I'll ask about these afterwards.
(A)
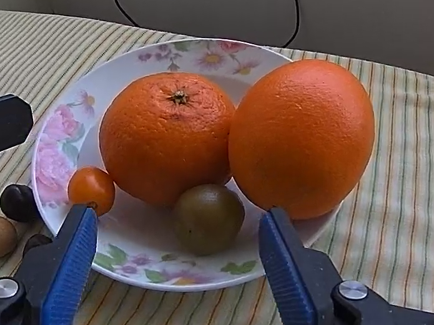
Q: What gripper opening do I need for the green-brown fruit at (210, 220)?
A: ~0.031 meters
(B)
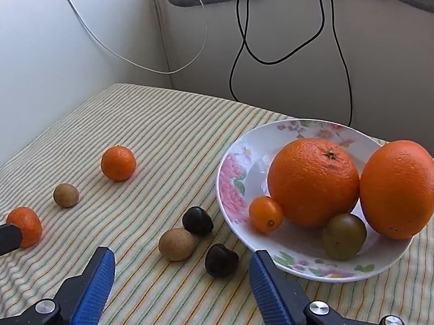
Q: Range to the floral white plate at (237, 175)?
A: ~0.225 meters
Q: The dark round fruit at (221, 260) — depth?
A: ~0.181 meters
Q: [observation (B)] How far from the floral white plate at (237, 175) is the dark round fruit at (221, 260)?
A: ~0.077 meters
